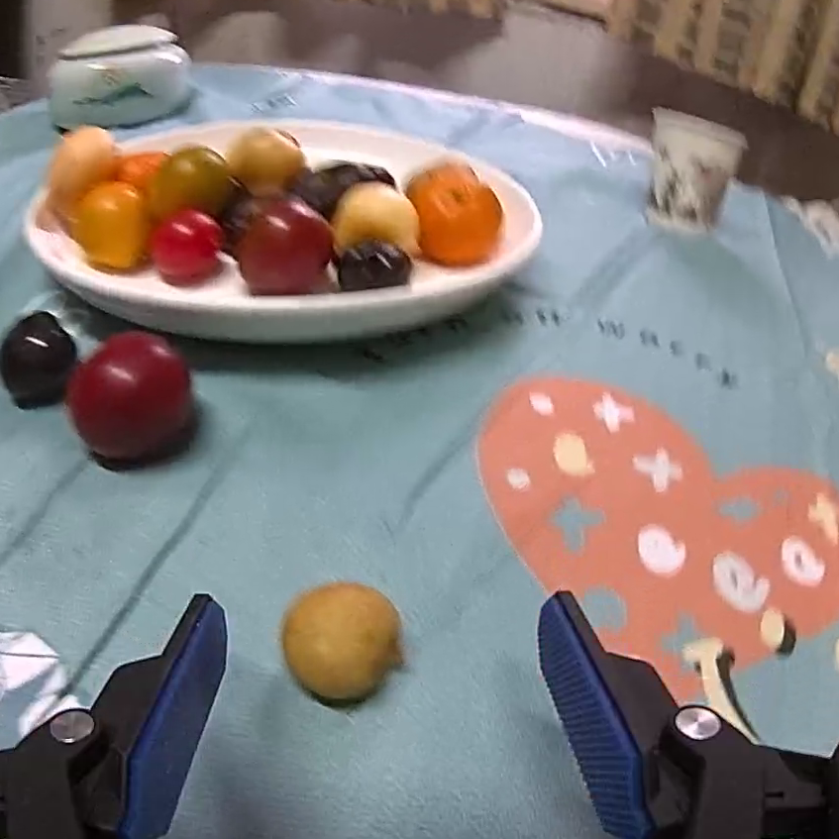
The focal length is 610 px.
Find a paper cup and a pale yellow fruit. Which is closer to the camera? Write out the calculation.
Paper cup: at (693, 154), depth ≈ 34.4 cm
Pale yellow fruit: at (342, 632), depth ≈ 12.8 cm
Compare the depths: 12.8 < 34.4
Answer: pale yellow fruit
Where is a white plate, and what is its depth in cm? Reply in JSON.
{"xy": [215, 310], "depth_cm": 18.8}
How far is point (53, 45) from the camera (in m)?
1.155
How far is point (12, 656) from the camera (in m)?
0.130
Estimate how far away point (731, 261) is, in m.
0.353
